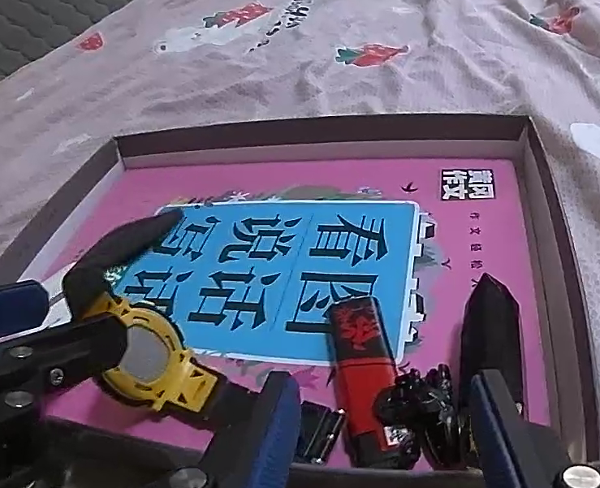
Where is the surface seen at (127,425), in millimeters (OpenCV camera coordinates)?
(-77, 77, 198)

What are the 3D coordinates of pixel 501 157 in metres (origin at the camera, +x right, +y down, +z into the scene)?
(0.125, -0.056, 0.292)

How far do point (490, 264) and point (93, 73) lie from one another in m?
0.563

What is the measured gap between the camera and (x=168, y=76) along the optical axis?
525 mm

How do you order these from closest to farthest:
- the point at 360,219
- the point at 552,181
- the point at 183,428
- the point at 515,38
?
the point at 183,428, the point at 552,181, the point at 360,219, the point at 515,38

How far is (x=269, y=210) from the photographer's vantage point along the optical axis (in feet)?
0.970

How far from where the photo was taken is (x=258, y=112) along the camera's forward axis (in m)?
0.419

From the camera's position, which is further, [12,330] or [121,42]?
[121,42]

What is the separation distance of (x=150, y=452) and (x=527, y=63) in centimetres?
44.7

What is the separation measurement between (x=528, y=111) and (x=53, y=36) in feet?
2.869

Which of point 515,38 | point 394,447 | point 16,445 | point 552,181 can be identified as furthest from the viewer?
point 515,38

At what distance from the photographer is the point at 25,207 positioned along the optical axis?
36.4cm

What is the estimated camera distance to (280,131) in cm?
33.0

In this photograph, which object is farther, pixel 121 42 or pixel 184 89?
pixel 121 42

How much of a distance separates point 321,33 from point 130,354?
18.03 inches

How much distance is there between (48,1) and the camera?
0.800 m

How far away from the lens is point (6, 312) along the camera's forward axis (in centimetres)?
16.8

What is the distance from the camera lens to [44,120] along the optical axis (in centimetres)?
50.0

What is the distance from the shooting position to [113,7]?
963 mm

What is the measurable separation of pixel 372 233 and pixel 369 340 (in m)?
0.082

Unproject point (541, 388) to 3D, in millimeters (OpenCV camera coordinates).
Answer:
(90, 55, 167)

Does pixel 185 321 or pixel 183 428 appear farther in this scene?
pixel 185 321

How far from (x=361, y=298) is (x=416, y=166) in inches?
4.95
